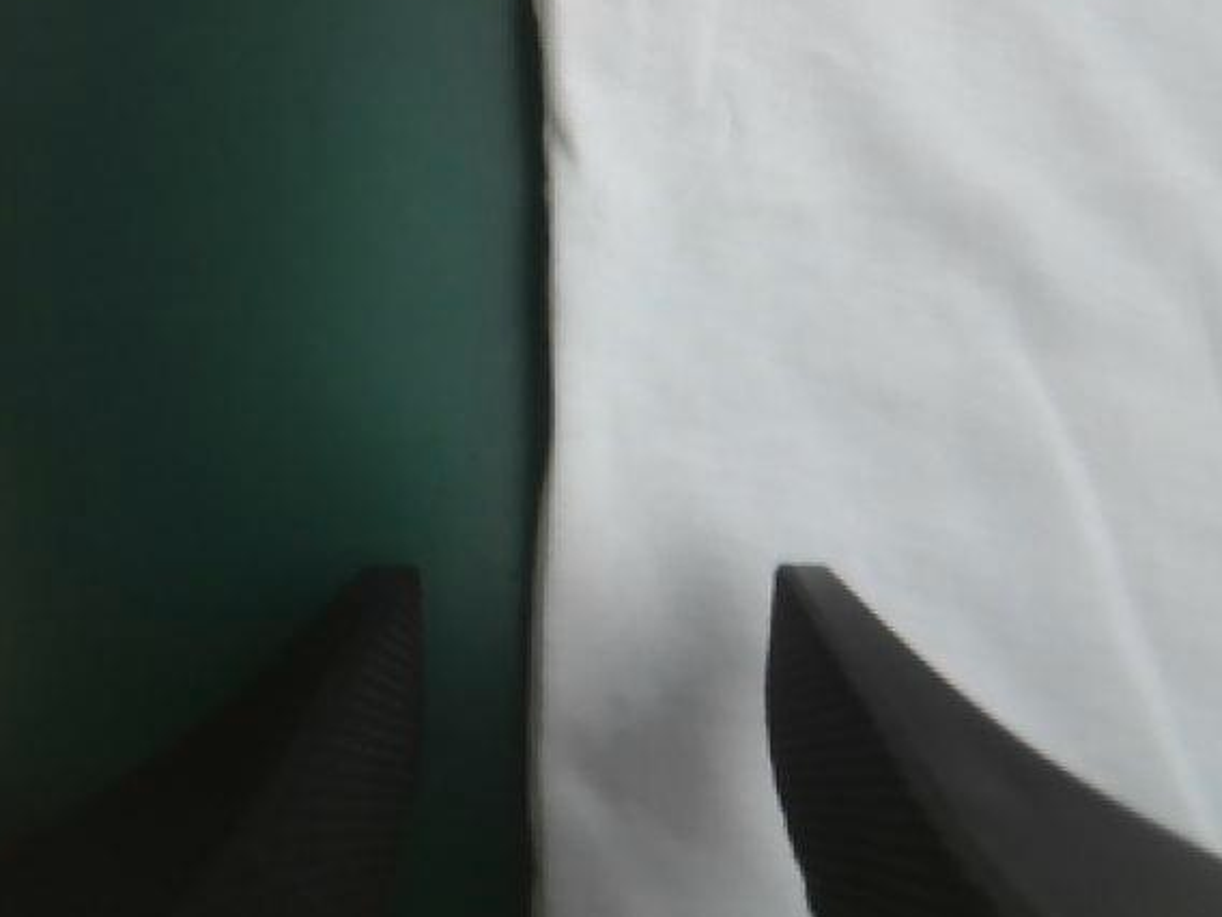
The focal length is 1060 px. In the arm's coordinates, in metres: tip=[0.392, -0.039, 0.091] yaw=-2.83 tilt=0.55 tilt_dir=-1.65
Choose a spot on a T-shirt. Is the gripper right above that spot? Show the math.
T-shirt: pixel (881, 285)
Where the gripper would land: (579, 625)
Gap right in the image ≈ 0.045 m
Gap up in the image ≈ 0.045 m
Image right, in the arm's axes = (cos(yaw), sin(yaw)) = (cos(-2.83), sin(-2.83)) = (-0.952, -0.307)
Image up, in the arm's axes = (-sin(yaw), cos(yaw)) = (0.307, -0.952)
Move = gap right × image right + gap up × image up = 0.045 × (-0.952, -0.307) + 0.045 × (0.307, -0.952) = (-0.029, -0.057) m
New position = tip + move = (0.392, -0.039) + (-0.029, -0.057) = (0.363, -0.096) m
Distance to move = √((-0.029)² + (-0.057)²) = 0.064 m
Lined up (within 0.02 m)? 0.064 ≥ 0.02, so no
